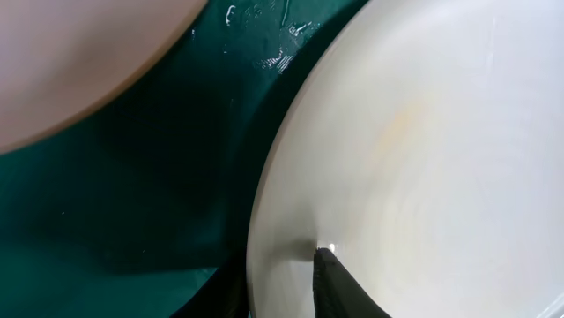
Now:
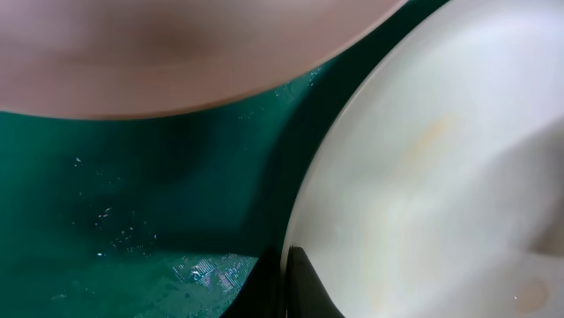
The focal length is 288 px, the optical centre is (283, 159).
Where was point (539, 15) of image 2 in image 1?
out of view
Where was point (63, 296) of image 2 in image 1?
out of view
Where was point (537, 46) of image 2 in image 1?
out of view
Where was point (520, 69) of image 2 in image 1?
out of view
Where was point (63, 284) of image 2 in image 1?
out of view
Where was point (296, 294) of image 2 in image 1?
on the gripper
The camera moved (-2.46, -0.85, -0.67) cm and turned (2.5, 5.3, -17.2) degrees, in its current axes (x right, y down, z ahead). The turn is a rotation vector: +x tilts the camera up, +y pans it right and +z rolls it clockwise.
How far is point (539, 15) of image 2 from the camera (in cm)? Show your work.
Same point in image 1: out of view, so can't triangulate
Depth by eye ≈ 9.5 cm
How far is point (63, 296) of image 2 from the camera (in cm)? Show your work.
Same point in image 1: out of view, so can't triangulate
Depth by eye ≈ 9.3 cm
